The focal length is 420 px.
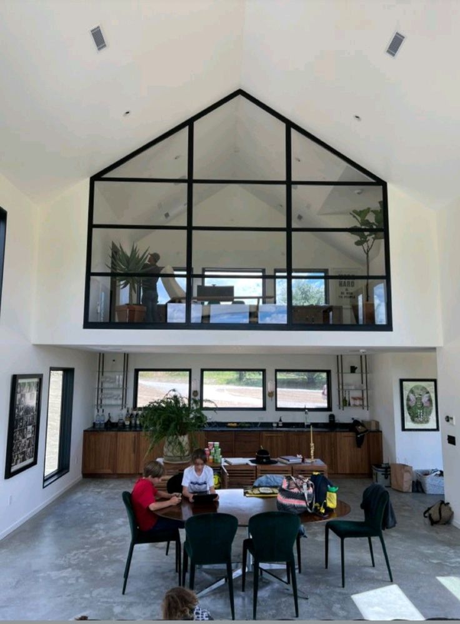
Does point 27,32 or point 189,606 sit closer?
point 189,606

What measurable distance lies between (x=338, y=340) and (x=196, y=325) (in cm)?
212

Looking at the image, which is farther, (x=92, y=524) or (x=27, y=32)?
(x=92, y=524)

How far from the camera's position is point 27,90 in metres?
4.33

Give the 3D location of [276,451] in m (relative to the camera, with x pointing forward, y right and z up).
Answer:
(8.52, 0.94, -2.81)

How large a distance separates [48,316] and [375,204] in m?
5.34

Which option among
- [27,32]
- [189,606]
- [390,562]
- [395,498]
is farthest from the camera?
[395,498]

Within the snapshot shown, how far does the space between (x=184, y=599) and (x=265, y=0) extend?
587 cm

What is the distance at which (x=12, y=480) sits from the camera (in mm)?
5520

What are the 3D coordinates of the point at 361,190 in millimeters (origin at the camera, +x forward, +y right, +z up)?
(6910, 2149, 1980)

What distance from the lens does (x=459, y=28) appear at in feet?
12.6

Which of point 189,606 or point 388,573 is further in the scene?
point 388,573

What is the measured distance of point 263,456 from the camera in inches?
248

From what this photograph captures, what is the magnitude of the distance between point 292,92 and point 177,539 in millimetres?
6034

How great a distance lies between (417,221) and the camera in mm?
6570

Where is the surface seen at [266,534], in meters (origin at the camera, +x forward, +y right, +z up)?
(3.71, 0.32, -1.95)

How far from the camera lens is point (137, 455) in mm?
8406

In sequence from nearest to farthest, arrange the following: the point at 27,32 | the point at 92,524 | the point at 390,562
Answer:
the point at 27,32
the point at 390,562
the point at 92,524

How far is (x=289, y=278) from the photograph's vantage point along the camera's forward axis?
649cm

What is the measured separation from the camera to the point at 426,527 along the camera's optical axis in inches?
231

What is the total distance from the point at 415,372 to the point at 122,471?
20.0 feet

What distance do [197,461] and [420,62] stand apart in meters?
4.86

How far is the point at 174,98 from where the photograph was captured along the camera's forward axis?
20.3 feet
